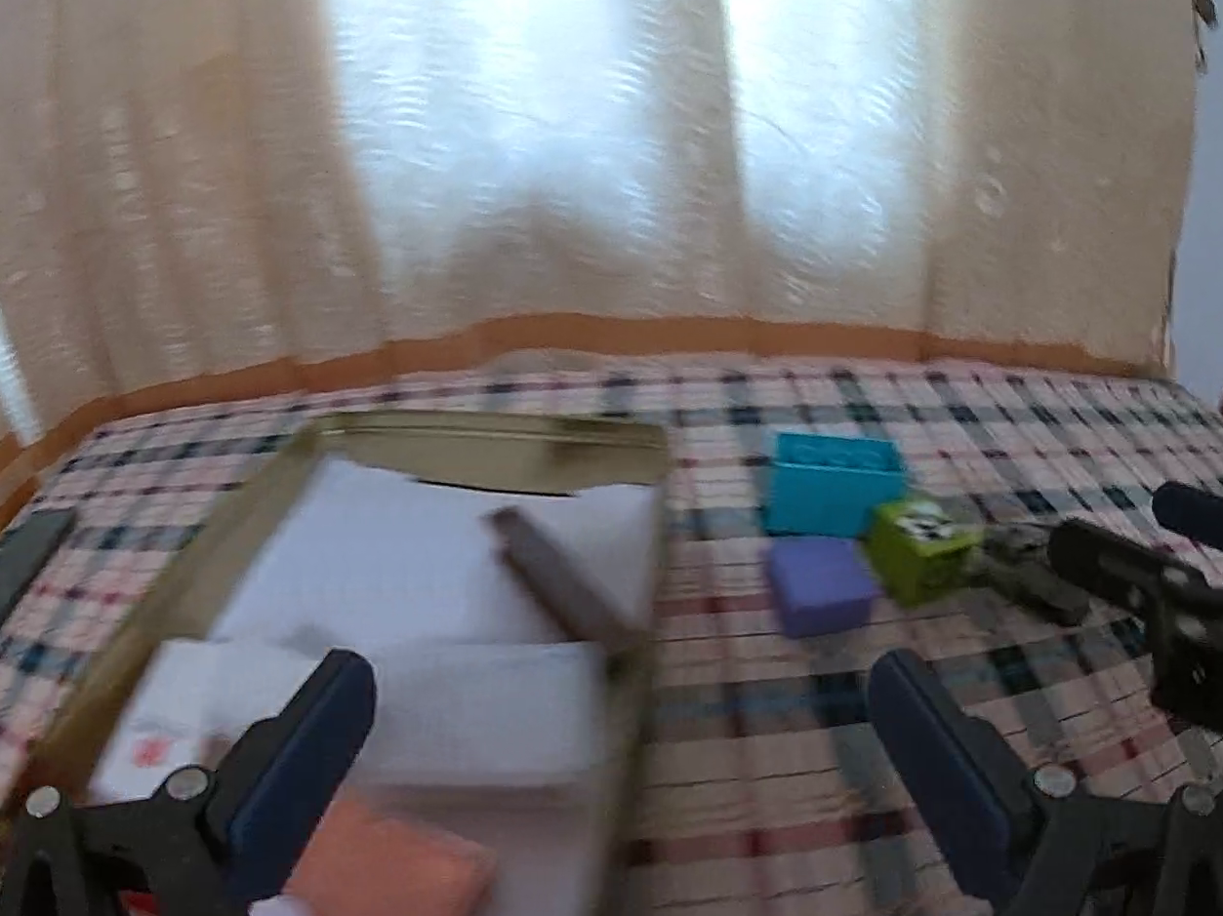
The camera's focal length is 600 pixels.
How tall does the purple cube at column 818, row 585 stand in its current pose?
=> 1.8cm
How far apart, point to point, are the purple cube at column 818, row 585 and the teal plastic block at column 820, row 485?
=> 5.4cm
